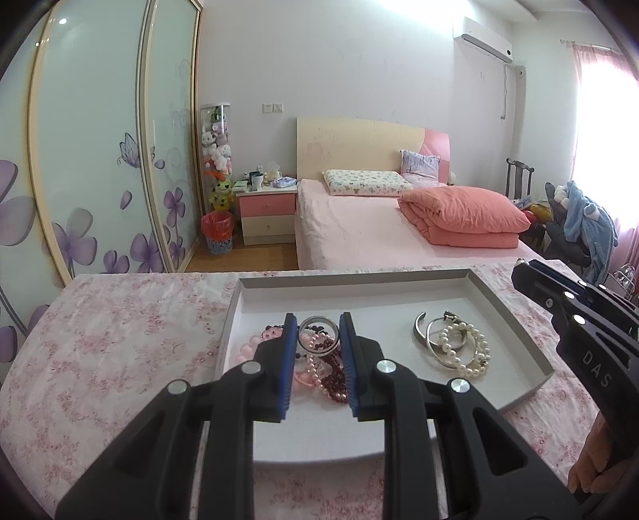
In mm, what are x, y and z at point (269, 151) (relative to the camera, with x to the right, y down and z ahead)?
(-421, -936, 1934)

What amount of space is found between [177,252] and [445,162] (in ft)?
8.095

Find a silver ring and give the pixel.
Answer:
(318, 335)

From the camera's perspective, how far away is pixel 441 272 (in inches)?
12.32

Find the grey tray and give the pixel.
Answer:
(535, 352)

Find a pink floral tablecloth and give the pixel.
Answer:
(100, 340)

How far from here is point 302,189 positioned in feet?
5.938

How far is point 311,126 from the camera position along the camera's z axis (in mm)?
1814

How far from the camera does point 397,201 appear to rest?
4.990 ft

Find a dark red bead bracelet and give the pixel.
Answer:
(334,380)

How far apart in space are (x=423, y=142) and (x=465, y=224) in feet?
4.416

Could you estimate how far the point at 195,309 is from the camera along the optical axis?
28.0cm

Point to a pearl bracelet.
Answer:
(465, 350)

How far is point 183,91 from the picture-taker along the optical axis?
1354mm

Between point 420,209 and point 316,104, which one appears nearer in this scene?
point 420,209

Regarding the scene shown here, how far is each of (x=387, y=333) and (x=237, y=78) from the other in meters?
2.202

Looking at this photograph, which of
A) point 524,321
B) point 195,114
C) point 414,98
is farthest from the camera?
point 414,98

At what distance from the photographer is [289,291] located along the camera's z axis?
0.294 meters

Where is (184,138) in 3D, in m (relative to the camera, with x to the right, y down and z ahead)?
(-1.044, -0.954, 1.529)

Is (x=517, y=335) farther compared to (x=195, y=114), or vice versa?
(x=195, y=114)

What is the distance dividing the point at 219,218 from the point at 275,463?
1.958 m

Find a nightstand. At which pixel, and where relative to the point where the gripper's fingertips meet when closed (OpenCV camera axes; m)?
(266, 216), offset (-0.406, -0.379, 1.727)

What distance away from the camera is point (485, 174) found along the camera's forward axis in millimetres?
2251
